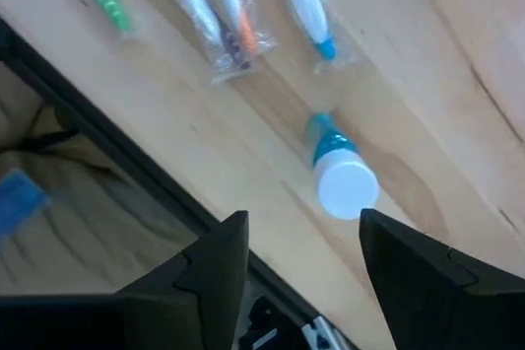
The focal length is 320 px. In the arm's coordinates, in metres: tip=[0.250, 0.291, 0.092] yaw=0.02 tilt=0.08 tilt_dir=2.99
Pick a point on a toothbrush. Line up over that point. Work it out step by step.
Toothbrush: at (315, 30)
Where the gripper would land: (310, 142)
Error right in the picture: about 0.000 m
Error up in the picture: about 0.068 m
Picture right, in the arm's axes = (cos(yaw), sin(yaw)) = (cos(0.02), sin(0.02)) = (1.000, 0.020)
Picture up, in the arm's axes = (-sin(yaw), cos(yaw)) = (-0.020, 1.000)
Move = error right * picture right + error up * picture up = 0.000 * (1.000, 0.020) + 0.068 * (-0.020, 1.000) = (-0.001, 0.068) m
Target = tip + move = (0.250, 0.291) + (-0.001, 0.068) = (0.249, 0.359) m
Length of the move = sqrt((-0.001)^2 + 0.068^2) = 0.068 m
Already lined up (within 0.02 m)? 0.068 >= 0.02, so no
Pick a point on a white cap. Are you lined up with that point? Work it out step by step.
White cap: at (348, 188)
Where the gripper would land: (310, 142)
Error right in the picture: about 0.014 m
Error up in the picture: about 0.006 m, after correcting for the viewing angle (in raw pixels, the point is below the landing spot)
Picture right, in the arm's axes = (cos(yaw), sin(yaw)) = (cos(0.02), sin(0.02)) = (1.000, 0.020)
Picture up, in the arm's axes = (-sin(yaw), cos(yaw)) = (-0.020, 1.000)
Move = error right * picture right + error up * picture up = 0.014 * (1.000, 0.020) + 0.006 * (-0.020, 1.000) = (0.014, 0.006) m
Target = tip + move = (0.250, 0.291) + (0.014, 0.006) = (0.264, 0.297) m
Length of the move = sqrt(0.014^2 + 0.006^2) = 0.015 m
Lined up (within 0.02 m)? 0.015 < 0.02, so yes
